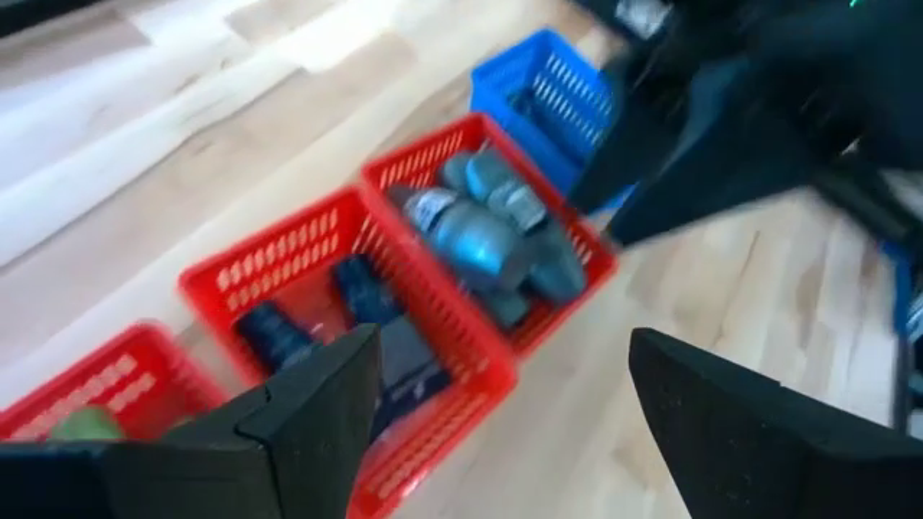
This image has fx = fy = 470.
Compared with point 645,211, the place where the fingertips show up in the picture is lower.
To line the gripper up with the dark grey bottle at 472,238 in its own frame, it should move 0.3 in to the left and 1.4 in down.
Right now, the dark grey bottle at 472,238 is 8.2 in from the gripper tips.
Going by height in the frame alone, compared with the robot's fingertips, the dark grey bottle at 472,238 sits higher.
